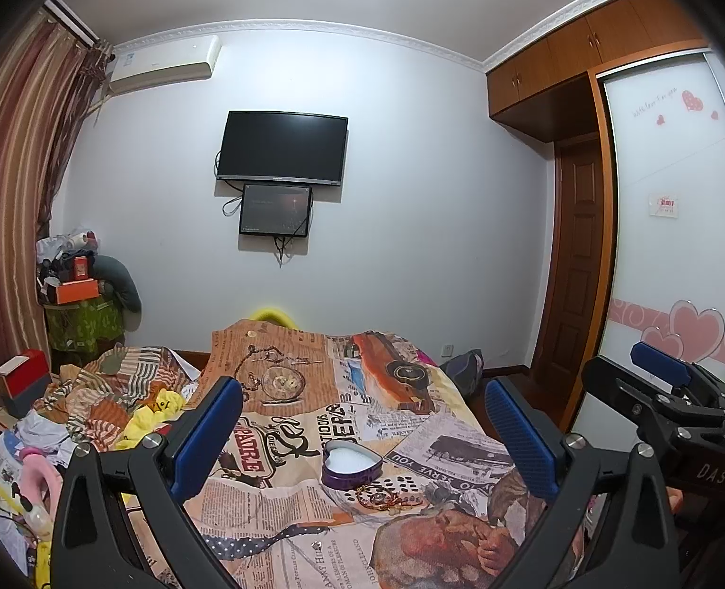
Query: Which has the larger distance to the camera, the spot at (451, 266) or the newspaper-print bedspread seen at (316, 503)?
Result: The spot at (451, 266) is the more distant one.
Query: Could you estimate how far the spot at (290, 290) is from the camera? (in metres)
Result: Somewhere near 1.691 m.
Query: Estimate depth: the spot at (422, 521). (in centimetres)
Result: It's about 28.9 cm away.
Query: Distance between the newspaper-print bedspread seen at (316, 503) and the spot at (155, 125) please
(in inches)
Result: 83.4 in
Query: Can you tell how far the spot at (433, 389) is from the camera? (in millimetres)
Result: About 918 mm from the camera.
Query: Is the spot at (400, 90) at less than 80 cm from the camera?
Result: No.
